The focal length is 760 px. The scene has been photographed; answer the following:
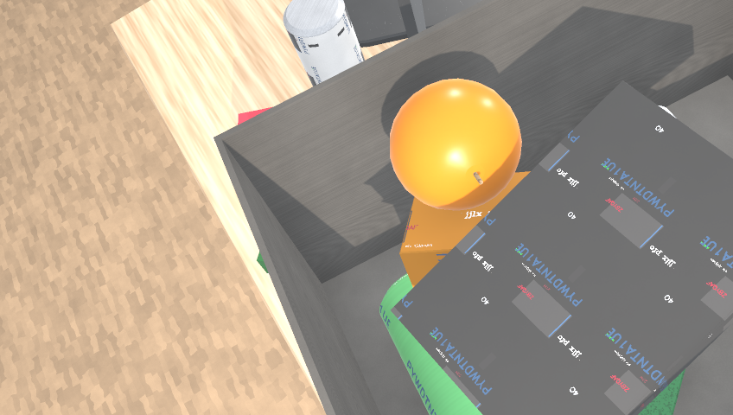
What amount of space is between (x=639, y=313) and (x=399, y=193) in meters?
0.251

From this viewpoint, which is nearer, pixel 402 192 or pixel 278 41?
pixel 402 192

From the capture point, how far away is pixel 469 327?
1.310 feet

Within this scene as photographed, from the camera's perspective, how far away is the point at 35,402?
158.8 centimetres

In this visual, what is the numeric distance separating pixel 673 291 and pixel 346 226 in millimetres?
281

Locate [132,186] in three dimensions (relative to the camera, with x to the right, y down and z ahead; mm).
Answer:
(-560, -51, 1820)

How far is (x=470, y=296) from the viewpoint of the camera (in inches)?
15.93

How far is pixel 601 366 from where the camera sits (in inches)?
14.49

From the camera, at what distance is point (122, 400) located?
154.3 cm

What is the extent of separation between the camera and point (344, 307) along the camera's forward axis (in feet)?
2.066

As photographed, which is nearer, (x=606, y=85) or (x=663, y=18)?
(x=663, y=18)

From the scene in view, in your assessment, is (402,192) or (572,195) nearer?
(572,195)

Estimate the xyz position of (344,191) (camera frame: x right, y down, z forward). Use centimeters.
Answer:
(-1.6, -1.2, 55.7)

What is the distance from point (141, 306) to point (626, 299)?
1.422 meters

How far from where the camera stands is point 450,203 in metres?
0.452

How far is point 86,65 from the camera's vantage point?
6.806 ft

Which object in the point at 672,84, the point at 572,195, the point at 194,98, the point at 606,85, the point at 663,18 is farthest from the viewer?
the point at 194,98

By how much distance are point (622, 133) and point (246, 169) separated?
0.233m

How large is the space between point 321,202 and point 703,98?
1.131ft

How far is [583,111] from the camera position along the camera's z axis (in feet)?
1.984

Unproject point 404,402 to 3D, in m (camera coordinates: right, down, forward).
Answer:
(0.029, 0.148, 0.578)

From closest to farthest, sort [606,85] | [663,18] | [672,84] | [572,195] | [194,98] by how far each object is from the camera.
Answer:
[572,195]
[663,18]
[606,85]
[672,84]
[194,98]

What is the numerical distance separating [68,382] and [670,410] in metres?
1.390
